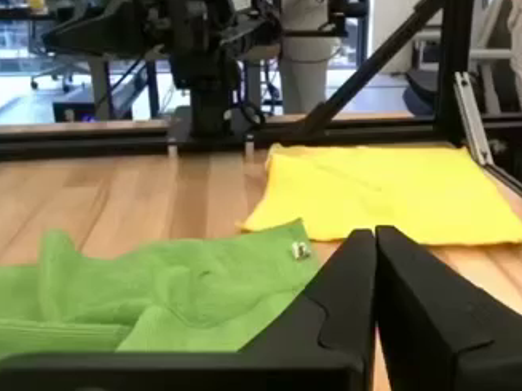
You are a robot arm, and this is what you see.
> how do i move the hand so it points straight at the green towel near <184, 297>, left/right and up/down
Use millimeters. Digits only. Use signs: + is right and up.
(-119, -184)
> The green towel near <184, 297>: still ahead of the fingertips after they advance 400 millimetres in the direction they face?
no
